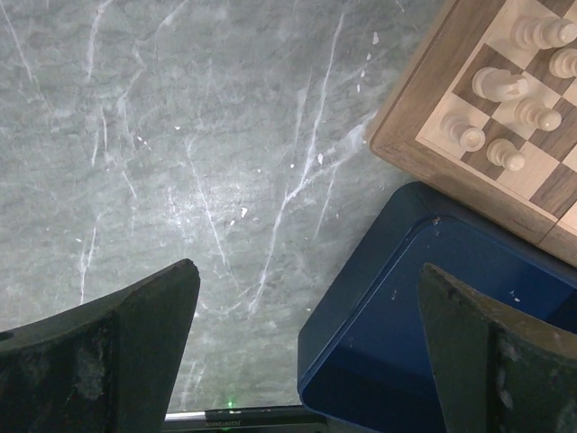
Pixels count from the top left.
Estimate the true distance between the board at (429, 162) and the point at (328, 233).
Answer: 9.2 centimeters.
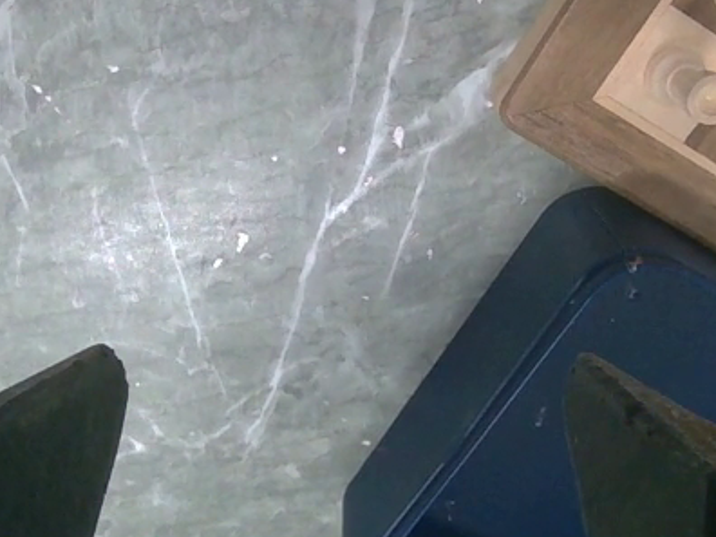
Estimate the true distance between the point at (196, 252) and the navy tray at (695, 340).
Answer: 19.3 centimeters.
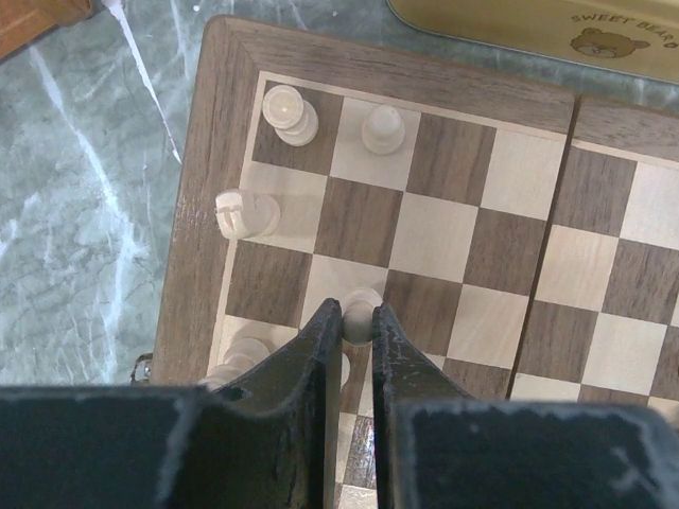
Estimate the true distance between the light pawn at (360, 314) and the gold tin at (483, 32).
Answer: 12.6 centimeters.
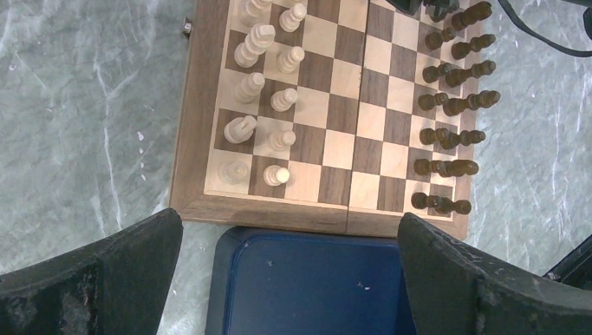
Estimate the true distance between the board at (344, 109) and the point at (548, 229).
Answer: 33.6 centimeters.
